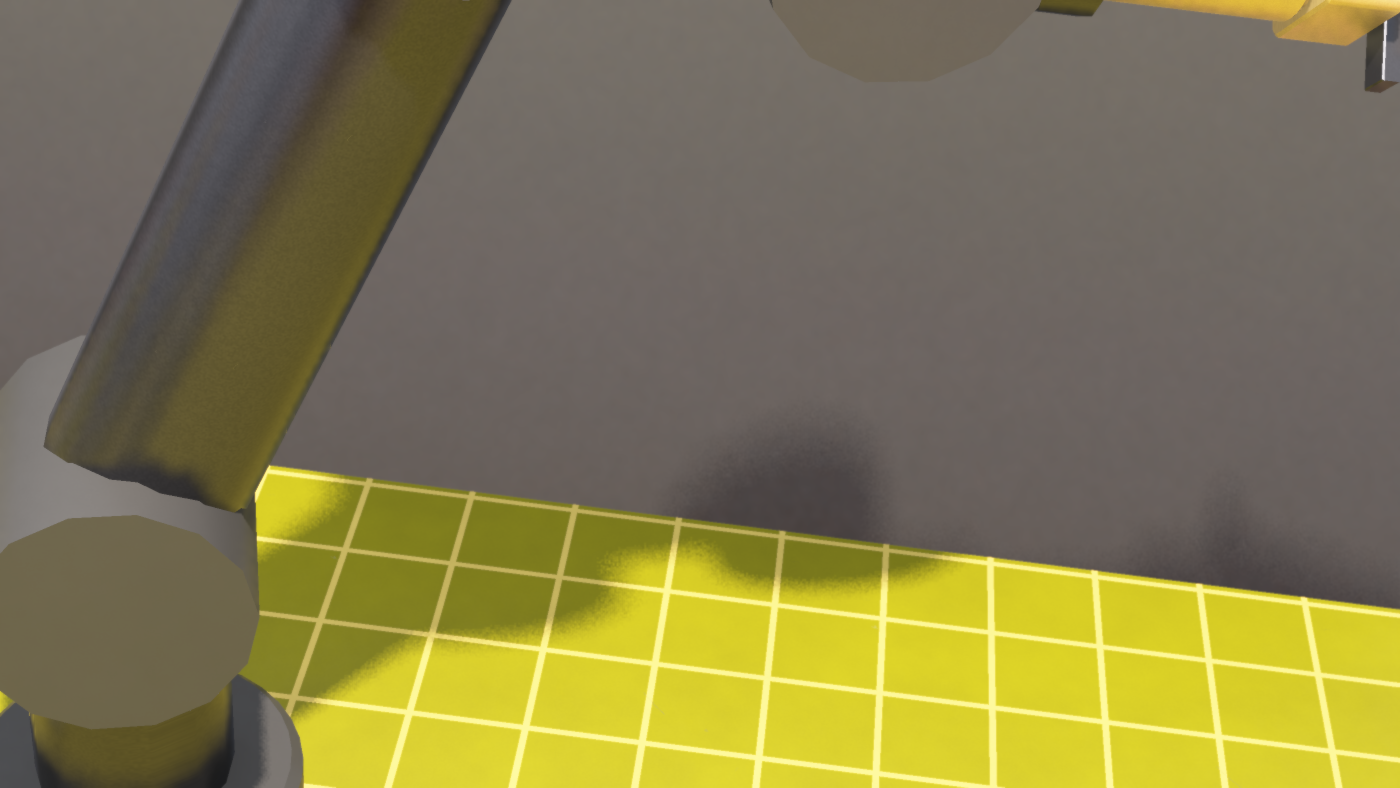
Query: depth from camera for the spot at pixel column 370, row 149
Result: 25.2 inches
Query: Distance of the spot at pixel column 625, row 356 from the lens?
Result: 46.2 inches
Query: Could you estimate how far the spot at pixel column 245, row 696 is from the camera?
Result: 32.9 inches
Query: What's the camera depth reading for the spot at pixel column 439, row 46?
Result: 24.7 inches
